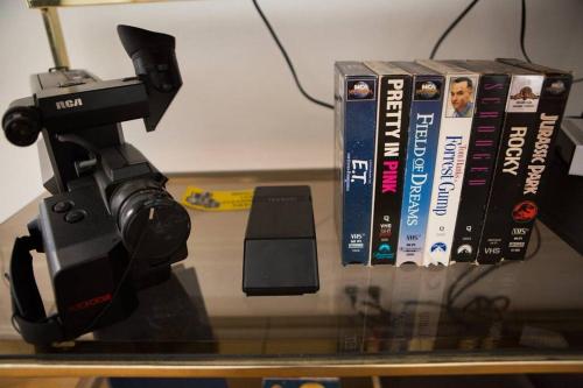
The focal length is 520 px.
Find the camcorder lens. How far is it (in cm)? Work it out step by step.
Position in the image: (152, 223)
Edges: (130, 183), (170, 256)
Apparent span = sqrt((170 - 130)**2 + (256 - 183)**2) = 83 px
True span ~ 6.6 cm
Depth = focal length * true span / apparent span = 520 * 6.6 / 83 = 41.3 cm
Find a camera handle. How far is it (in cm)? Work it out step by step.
Position in the image: (30, 296)
Edges: (16, 238), (41, 344)
Apparent span = sqrt((41 - 16)**2 + (344 - 238)**2) = 109 px
True span ~ 9.1 cm
Depth = focal length * true span / apparent span = 520 * 9.1 / 109 = 43.4 cm
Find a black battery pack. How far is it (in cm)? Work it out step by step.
Position in the image: (280, 244)
Edges: (279, 294), (282, 187)
Apparent span = sqrt((282 - 279)**2 + (294 - 187)**2) = 107 px
True span ~ 10.8 cm
Depth = focal length * true span / apparent span = 520 * 10.8 / 107 = 52.5 cm
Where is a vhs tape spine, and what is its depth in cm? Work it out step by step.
Position in the image: (355, 155)
Edges: (355, 262), (357, 62)
Apparent span = sqrt((357 - 355)**2 + (262 - 62)**2) = 200 px
True span ~ 18.7 cm
Depth = focal length * true span / apparent span = 520 * 18.7 / 200 = 48.6 cm
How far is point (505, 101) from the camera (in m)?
0.463
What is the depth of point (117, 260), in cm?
42.2
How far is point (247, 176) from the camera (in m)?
0.740
